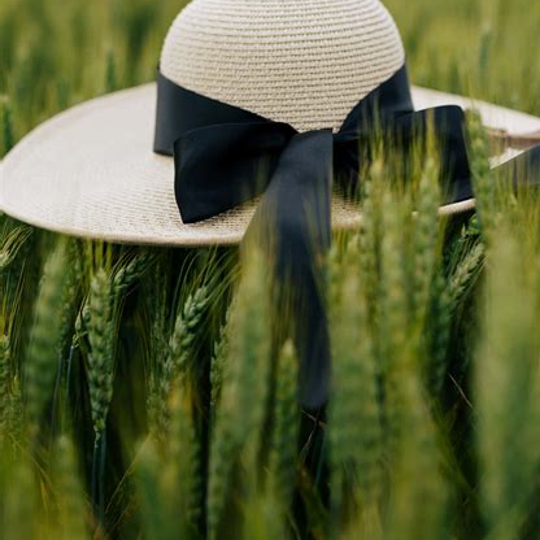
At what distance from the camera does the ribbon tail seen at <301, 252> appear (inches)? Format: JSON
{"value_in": 35.8}
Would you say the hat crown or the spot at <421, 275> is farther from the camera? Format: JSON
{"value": "hat crown"}
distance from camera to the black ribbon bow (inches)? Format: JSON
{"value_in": 38.2}
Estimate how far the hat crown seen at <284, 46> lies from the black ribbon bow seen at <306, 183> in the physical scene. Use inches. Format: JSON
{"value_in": 6.9}
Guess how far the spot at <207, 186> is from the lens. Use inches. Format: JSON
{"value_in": 40.2}
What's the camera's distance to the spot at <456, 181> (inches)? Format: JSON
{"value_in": 41.3}
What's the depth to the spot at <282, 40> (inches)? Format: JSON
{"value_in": 43.9}
